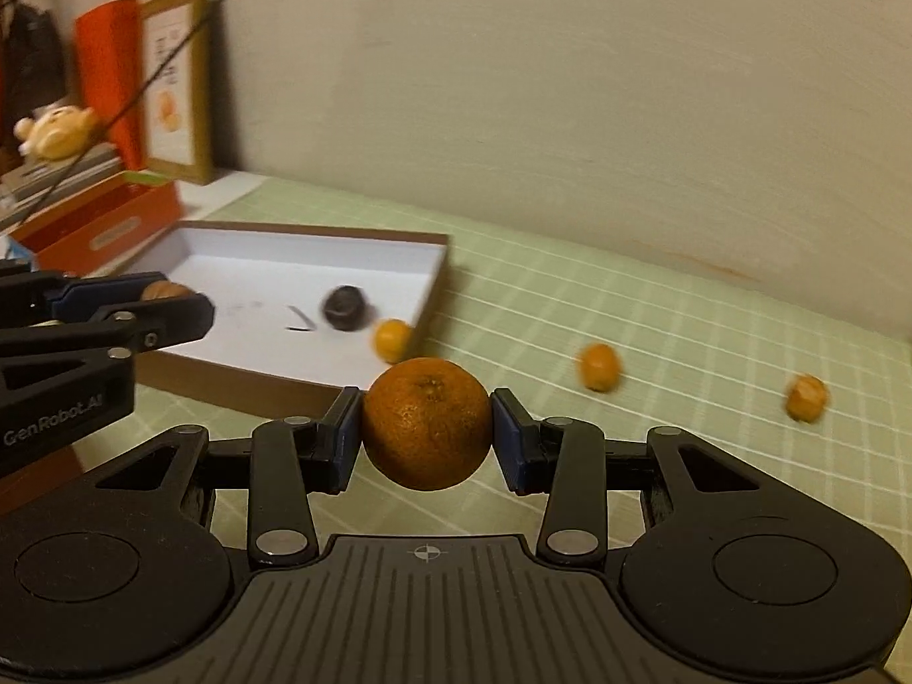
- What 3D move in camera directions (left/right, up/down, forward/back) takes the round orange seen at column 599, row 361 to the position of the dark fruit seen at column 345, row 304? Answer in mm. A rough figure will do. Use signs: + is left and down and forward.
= (192, -38, 76)
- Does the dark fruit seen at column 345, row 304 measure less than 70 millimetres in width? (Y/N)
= Y
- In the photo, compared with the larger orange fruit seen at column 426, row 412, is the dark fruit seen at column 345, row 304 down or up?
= up
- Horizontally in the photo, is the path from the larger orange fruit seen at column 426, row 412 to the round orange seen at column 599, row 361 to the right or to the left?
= right
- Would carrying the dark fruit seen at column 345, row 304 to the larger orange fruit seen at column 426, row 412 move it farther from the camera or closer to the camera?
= closer
